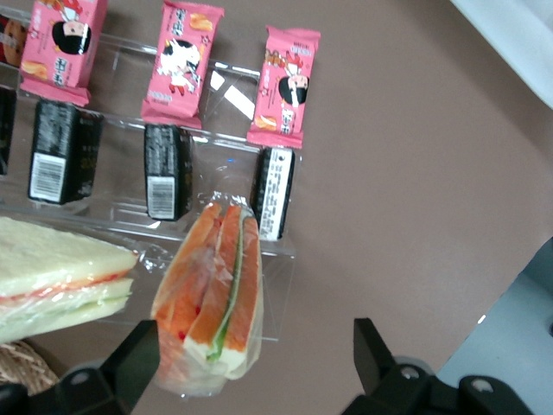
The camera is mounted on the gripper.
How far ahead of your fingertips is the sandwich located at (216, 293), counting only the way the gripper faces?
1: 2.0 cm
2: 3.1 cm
1: 2.0 cm
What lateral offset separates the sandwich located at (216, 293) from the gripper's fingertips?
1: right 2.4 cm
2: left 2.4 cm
2: left 2.4 cm
